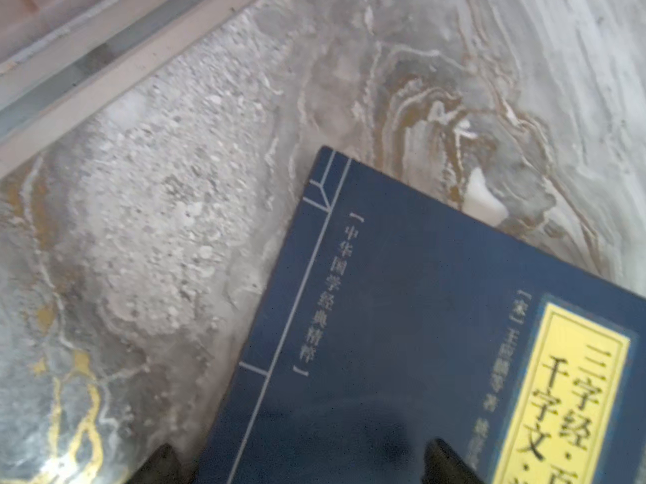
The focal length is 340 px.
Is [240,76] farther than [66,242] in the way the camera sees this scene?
Yes

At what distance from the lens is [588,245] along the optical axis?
0.144 meters

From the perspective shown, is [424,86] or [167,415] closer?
[167,415]

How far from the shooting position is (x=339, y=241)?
4.15 inches

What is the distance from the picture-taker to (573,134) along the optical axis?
148 mm

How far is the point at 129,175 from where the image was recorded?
3.84 inches

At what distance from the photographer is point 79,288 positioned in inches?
3.54

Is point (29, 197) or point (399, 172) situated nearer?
point (29, 197)

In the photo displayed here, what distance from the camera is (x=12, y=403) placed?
8.2cm

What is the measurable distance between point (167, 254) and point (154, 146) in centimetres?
3.1

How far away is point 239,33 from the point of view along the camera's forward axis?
0.113m

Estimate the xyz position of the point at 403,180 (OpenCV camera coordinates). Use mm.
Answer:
(28, -20, 123)

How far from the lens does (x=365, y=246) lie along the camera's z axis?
0.106 meters

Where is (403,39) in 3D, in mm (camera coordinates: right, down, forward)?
(29, -68, 130)

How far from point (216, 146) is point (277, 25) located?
0.147 feet

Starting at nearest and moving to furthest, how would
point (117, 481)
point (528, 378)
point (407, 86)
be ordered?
point (117, 481), point (528, 378), point (407, 86)

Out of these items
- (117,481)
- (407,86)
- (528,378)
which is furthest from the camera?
(407,86)

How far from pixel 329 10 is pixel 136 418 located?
5.43 inches

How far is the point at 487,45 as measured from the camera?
0.141 meters

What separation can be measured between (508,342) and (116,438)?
121mm

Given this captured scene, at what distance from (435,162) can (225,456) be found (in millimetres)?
114

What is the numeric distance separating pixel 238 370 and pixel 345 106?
0.088 meters

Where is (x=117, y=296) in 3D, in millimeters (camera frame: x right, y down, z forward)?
(-59, 15, 92)
